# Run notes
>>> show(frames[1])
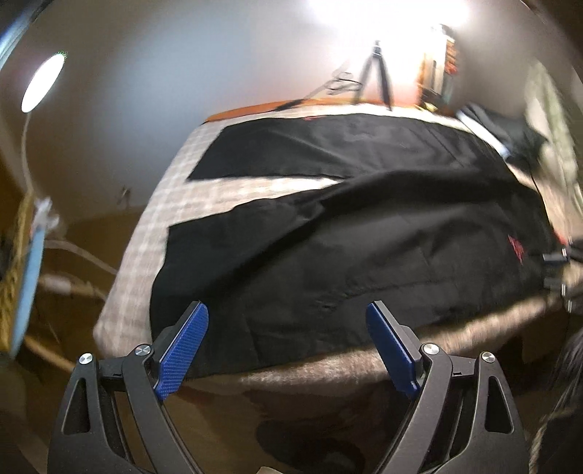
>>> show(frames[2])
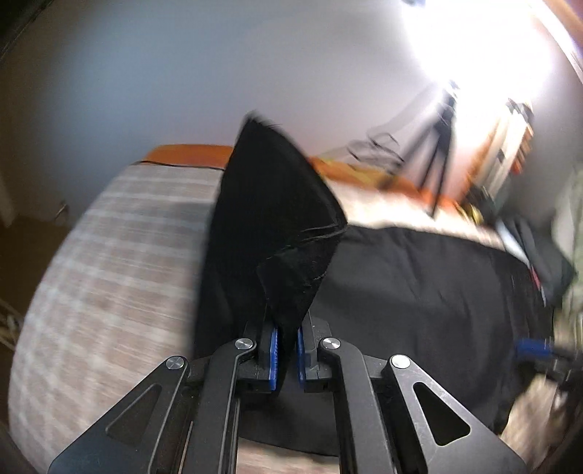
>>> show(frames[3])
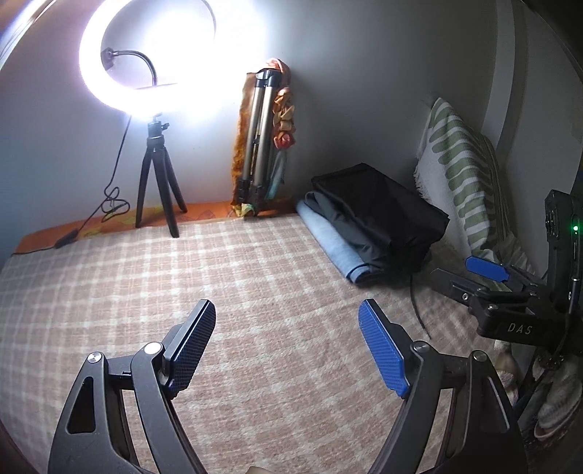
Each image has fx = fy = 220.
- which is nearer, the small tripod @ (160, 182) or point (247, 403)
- point (247, 403)
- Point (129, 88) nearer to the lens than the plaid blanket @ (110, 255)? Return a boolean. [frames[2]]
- false
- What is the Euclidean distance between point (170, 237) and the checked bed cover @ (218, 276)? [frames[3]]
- 12.9 centimeters
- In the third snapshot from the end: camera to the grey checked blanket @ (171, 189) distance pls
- 33.5 centimeters
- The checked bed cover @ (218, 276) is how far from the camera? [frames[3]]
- 31.3 centimeters
